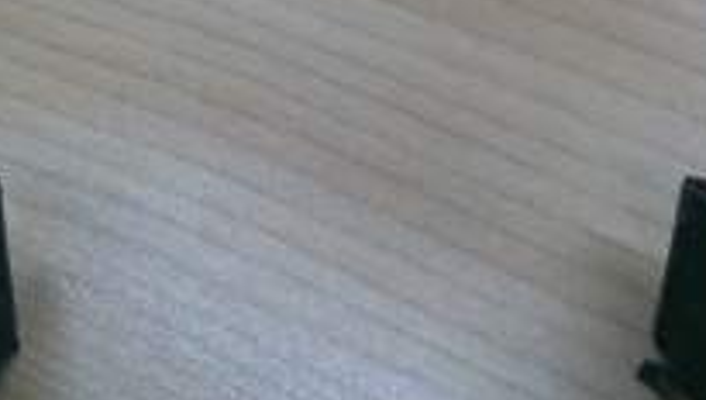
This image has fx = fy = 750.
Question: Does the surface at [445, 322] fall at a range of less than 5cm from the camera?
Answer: no

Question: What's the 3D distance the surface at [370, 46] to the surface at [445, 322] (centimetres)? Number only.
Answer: 4.6

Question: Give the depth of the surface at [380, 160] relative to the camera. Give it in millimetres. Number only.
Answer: 113

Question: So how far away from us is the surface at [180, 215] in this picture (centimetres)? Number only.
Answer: 10.6

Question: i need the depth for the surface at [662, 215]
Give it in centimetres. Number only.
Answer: 11.5

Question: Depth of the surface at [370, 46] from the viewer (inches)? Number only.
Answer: 4.8

